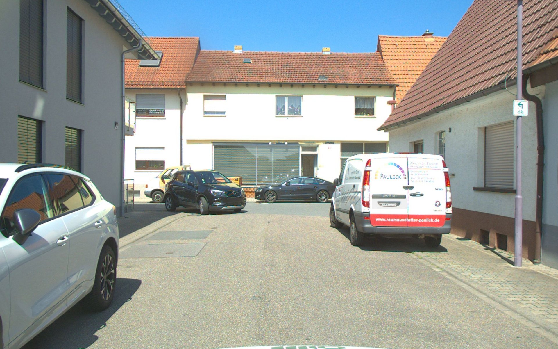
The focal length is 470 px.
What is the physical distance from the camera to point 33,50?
1004cm

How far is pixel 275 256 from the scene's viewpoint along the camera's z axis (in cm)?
841

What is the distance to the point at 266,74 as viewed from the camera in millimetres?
28824

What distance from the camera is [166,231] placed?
12.4 meters

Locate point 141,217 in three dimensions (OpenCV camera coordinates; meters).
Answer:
(-4.78, 1.47, 15.73)

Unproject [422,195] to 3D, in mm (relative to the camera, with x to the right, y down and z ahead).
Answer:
(2702, 443, 9120)

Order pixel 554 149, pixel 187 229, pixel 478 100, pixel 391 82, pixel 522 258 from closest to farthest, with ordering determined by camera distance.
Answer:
pixel 554 149 < pixel 522 258 < pixel 478 100 < pixel 187 229 < pixel 391 82

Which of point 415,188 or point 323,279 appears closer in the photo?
point 323,279

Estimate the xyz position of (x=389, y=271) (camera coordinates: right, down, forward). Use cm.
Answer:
(166, 149, 738)

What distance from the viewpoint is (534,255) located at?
8.47 metres

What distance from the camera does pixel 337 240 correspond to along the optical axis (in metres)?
10.6

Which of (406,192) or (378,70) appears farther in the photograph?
(378,70)

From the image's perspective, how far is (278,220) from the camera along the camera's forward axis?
14.8 m

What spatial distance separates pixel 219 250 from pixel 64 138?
5234 mm

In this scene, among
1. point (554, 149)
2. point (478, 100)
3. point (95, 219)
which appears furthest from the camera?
point (478, 100)

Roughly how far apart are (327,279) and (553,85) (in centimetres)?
506

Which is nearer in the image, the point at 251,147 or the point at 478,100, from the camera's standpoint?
the point at 478,100

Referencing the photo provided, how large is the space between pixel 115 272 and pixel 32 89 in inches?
236

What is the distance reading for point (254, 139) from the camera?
2782cm

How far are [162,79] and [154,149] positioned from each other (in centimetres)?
405

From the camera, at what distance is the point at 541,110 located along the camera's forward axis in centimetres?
806

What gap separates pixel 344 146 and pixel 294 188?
200 inches

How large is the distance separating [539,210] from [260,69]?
23.1m
